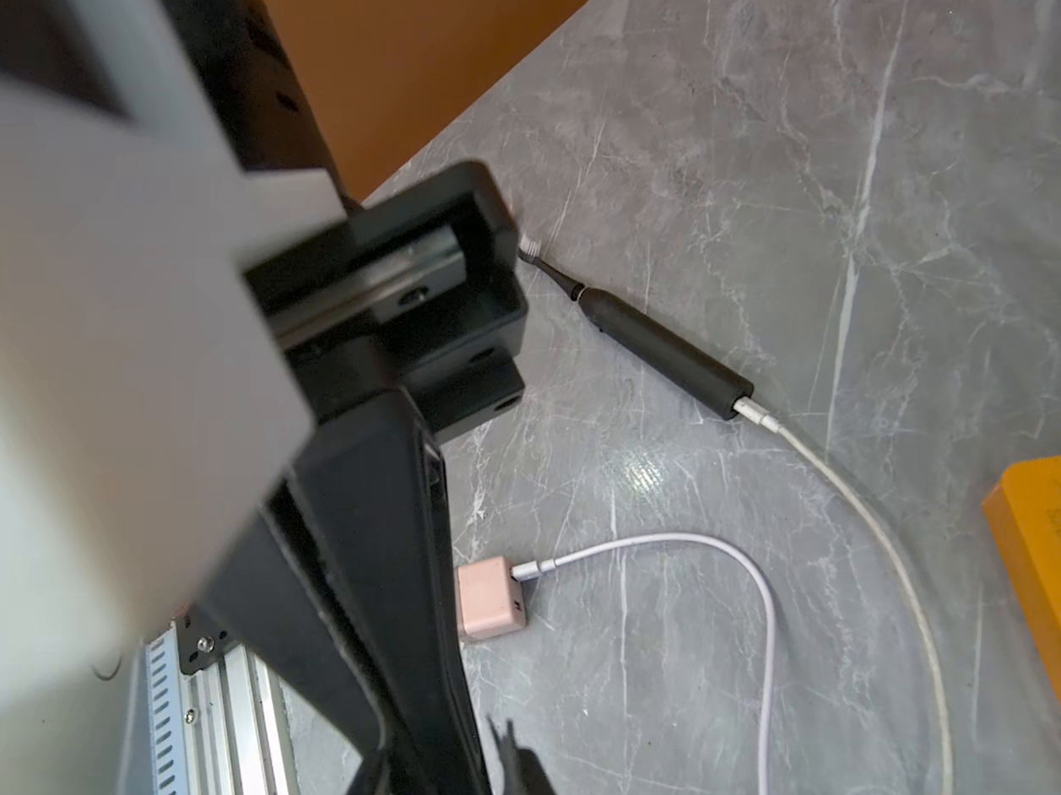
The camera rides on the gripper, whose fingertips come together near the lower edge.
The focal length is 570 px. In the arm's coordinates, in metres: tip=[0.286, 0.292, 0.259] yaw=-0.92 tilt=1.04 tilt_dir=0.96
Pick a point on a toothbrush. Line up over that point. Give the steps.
Toothbrush: at (678, 359)
Where the gripper would land: (457, 779)
Offset right in the picture ≈ 0.043 m
Offset up in the picture ≈ 0.218 m
Picture right, in the arm's axes = (cos(yaw), sin(yaw)) = (cos(-0.92), sin(-0.92)) = (0.606, -0.796)
Picture up, in the arm's axes = (-sin(yaw), cos(yaw)) = (0.796, 0.606)
Move = offset right × picture right + offset up × picture up = 0.043 × (0.606, -0.796) + 0.218 × (0.796, 0.606) = (0.200, 0.098) m
Target = tip + move = (0.286, 0.292) + (0.200, 0.098) = (0.486, 0.390) m
Distance to move = √(0.200² + 0.098²) = 0.223 m
Lined up already (within 0.02 m)? 0.223 ≥ 0.02, so no
